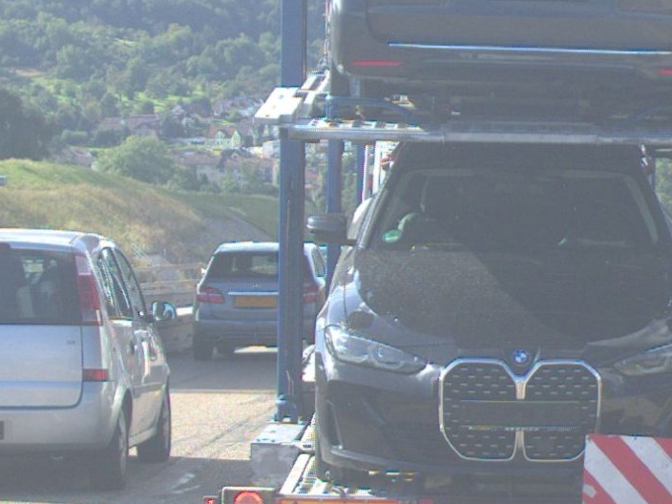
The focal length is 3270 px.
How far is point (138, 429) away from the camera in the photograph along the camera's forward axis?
19.4 metres

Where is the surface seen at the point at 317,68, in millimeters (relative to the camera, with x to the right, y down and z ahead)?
(-99, -967, 17337)

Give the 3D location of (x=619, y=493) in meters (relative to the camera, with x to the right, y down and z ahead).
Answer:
(1.19, 1.01, 13.70)

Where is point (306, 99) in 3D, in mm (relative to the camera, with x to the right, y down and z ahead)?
(-138, -718, 15540)

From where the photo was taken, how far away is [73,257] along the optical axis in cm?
1931

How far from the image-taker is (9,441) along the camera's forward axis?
1896 centimetres

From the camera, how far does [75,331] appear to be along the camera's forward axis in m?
18.9

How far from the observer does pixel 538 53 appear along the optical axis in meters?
14.3

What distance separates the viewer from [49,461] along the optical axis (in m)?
19.5

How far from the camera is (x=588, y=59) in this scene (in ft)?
46.9

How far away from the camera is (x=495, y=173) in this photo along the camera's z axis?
50.9 ft

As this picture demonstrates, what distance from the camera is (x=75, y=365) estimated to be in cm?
1894
